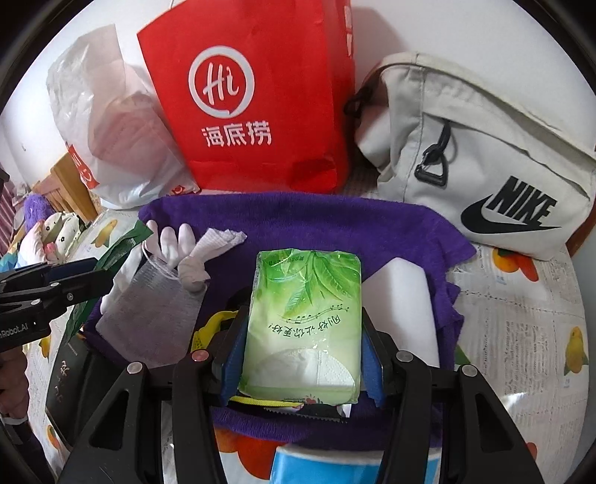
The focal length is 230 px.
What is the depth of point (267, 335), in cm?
9.7
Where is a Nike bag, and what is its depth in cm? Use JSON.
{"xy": [452, 146], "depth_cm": 15.7}
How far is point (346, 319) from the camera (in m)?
0.10
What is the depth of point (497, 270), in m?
0.19
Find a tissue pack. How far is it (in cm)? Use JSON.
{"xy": [305, 318], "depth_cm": 10.0}
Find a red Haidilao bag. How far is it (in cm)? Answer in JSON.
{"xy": [253, 81], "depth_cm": 16.6}
